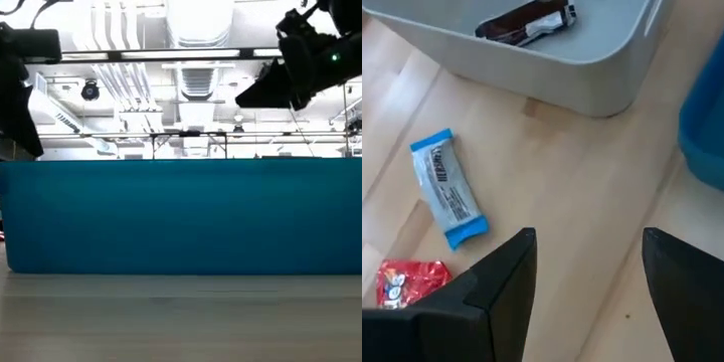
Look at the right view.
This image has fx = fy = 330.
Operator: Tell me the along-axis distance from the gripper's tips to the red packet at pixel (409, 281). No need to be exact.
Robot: 10 cm
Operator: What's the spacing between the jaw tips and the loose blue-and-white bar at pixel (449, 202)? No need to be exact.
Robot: 15 cm
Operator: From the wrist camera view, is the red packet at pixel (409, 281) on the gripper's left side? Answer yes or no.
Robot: yes
